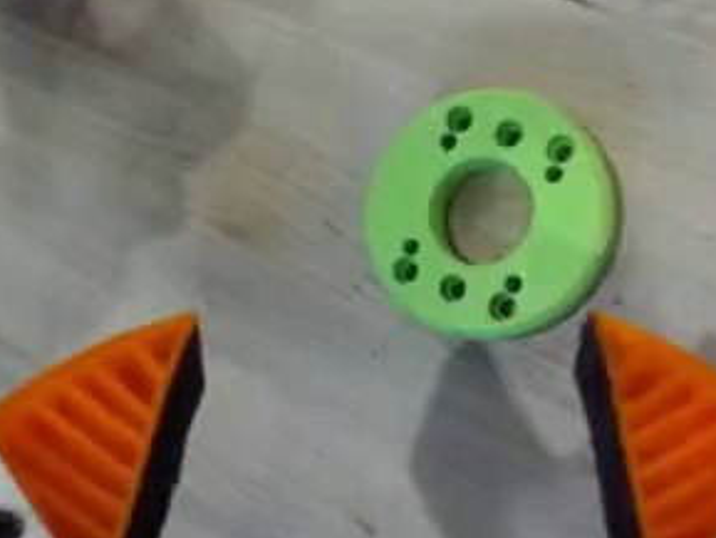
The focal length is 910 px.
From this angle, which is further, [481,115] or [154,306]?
[154,306]

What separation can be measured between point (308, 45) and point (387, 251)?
0.330 ft

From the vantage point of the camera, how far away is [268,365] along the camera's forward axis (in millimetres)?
367

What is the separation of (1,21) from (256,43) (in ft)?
0.471

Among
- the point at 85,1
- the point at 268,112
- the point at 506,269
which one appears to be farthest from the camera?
the point at 85,1

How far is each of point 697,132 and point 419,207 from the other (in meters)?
0.098

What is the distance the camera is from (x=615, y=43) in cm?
32.7

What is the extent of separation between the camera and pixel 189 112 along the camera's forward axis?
394 mm

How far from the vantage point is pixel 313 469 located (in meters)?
0.355

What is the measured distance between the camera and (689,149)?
1.027ft

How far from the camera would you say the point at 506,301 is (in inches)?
12.50

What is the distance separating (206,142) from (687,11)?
196 millimetres

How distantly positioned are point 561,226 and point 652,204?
0.036m

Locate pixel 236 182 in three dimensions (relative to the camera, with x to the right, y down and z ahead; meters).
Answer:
(-0.051, -0.036, 0.382)

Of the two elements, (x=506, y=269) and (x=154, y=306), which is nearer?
(x=506, y=269)

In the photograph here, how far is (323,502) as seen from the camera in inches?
13.84

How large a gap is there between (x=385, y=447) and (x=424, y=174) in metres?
0.104

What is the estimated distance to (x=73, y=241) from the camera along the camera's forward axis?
0.411 meters

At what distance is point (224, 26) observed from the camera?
39.2cm

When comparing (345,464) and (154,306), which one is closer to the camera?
(345,464)

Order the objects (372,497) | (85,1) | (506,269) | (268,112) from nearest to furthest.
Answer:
(506,269), (372,497), (268,112), (85,1)

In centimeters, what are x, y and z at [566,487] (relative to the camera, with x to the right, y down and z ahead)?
(7.3, 7.7, 31.7)

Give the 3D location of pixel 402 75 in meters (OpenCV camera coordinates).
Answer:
(0.017, -0.075, 0.358)
